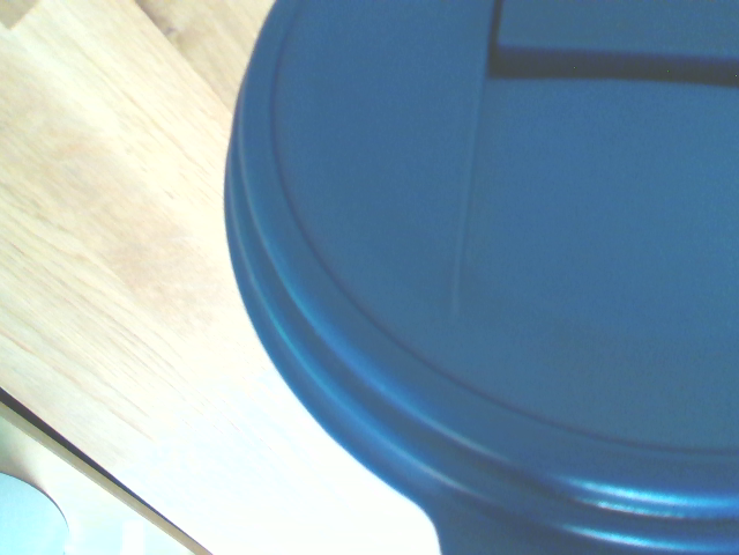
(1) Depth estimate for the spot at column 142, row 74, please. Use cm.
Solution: I'd estimate 32.1 cm.
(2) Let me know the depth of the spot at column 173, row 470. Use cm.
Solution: I'd estimate 44.9 cm.
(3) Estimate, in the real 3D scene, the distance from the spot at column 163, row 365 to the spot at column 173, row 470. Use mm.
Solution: It comes to 87 mm.
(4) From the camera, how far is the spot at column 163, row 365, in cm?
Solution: Roughly 40.1 cm from the viewpoint.
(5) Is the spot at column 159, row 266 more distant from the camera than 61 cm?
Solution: No.
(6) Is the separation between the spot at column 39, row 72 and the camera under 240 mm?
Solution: No.
